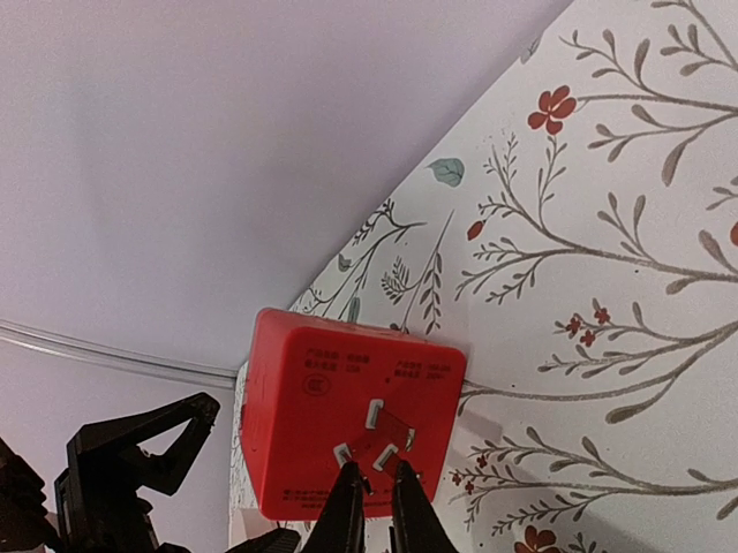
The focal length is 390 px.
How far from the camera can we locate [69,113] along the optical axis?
0.146 m

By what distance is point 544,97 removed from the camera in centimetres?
11.0

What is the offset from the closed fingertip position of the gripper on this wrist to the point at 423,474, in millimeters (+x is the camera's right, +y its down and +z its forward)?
(16, 13, 24)

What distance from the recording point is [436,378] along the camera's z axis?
0.376 feet

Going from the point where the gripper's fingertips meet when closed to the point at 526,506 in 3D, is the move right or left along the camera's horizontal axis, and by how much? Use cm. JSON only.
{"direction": "right", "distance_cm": 4.0}

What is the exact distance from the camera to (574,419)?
8.1 centimetres

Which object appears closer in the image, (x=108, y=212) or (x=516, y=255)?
(x=516, y=255)

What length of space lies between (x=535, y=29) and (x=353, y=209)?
0.140 meters

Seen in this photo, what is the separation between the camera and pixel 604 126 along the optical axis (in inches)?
3.44

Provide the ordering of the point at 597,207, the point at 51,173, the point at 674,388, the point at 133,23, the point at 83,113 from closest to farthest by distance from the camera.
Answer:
the point at 674,388, the point at 597,207, the point at 133,23, the point at 83,113, the point at 51,173

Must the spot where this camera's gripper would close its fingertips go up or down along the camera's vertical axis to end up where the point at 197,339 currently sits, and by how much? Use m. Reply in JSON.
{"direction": "down", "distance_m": 0.030}

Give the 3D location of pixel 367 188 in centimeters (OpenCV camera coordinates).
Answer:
(-0.2, -4.6, 20.9)

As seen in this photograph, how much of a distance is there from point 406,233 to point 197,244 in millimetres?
164

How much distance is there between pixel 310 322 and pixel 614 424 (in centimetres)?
8.5

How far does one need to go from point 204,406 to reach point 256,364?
0.080m

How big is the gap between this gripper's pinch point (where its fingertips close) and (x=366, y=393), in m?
0.024

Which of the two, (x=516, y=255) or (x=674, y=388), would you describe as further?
(x=516, y=255)

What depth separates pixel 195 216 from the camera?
9.11 inches

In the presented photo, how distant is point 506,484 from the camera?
94 millimetres

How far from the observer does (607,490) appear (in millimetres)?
67

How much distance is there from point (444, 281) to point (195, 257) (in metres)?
0.211

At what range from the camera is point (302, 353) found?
9.8cm

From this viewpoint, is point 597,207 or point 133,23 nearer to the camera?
point 597,207

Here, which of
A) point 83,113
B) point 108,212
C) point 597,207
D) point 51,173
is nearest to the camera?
point 597,207

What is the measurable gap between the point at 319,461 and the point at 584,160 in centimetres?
11.1

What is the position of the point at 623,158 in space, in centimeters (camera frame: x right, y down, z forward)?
(6.3, -2.9, 8.1)

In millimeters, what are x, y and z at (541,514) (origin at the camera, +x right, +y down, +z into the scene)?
(43, 61, 80)
